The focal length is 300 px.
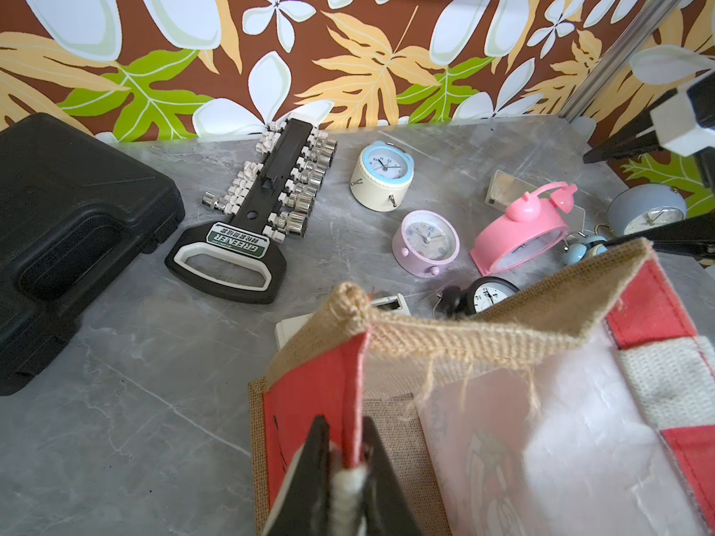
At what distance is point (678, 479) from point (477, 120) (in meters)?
0.639

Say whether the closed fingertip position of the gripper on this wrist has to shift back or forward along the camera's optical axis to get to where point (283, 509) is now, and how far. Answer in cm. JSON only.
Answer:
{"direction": "back", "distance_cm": 3.4}

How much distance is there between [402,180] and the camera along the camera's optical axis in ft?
1.382

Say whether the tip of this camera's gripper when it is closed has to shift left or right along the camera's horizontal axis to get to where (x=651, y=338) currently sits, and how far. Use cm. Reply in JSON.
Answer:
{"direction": "right", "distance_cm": 16.5}

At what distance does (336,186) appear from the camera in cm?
45.8

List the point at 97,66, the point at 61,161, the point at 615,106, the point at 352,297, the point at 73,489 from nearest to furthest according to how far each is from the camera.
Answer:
the point at 352,297, the point at 73,489, the point at 61,161, the point at 97,66, the point at 615,106

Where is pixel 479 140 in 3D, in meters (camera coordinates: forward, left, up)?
(0.606, -0.239, 0.236)

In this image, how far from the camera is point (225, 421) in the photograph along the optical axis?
28.0cm

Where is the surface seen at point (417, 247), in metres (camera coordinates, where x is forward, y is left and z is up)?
(0.408, -0.079, 0.026)

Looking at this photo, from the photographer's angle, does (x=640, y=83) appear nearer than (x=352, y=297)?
No

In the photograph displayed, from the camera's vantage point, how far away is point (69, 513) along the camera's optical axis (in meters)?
0.225

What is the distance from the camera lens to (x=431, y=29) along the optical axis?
474 millimetres

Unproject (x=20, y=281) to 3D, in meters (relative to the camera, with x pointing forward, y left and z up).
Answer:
(0.241, 0.289, -0.011)

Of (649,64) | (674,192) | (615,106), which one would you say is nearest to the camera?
(674,192)

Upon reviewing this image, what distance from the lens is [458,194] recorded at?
51.6 cm

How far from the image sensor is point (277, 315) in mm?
341

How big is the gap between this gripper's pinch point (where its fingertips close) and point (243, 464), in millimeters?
231

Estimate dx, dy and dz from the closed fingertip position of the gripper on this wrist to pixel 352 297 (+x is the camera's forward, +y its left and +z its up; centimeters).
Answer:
(-1.3, -0.4, 4.2)

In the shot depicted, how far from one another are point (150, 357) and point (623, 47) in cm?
97.9

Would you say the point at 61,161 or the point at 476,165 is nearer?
the point at 61,161

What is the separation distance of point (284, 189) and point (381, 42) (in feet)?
0.869

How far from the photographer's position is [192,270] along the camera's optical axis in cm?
32.4

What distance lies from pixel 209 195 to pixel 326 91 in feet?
0.854

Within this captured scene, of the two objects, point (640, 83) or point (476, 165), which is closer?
point (476, 165)

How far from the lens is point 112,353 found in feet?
0.925

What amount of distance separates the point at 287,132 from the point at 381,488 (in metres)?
0.481

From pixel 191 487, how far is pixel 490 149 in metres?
0.662
